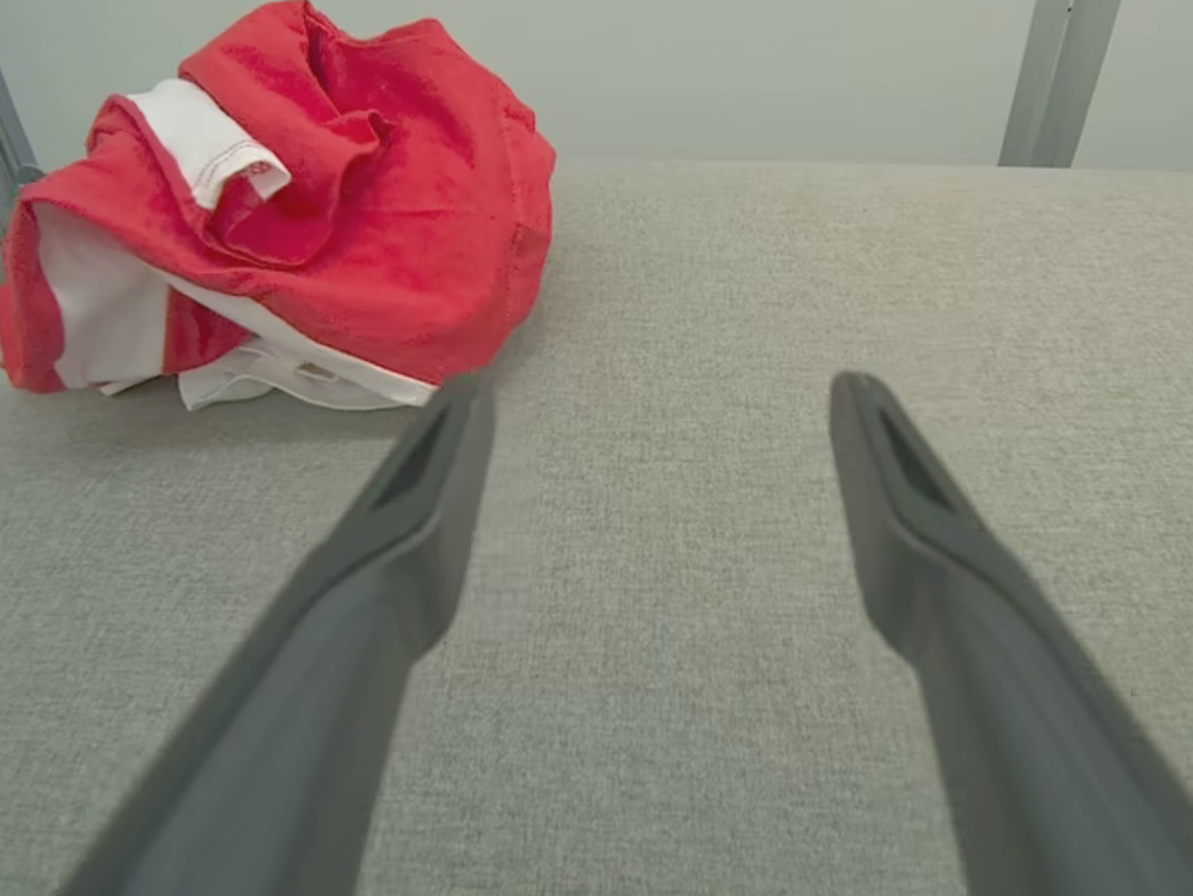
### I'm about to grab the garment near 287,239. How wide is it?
roughly 6.3 inches

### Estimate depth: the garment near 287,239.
About 11.0 inches from the camera.

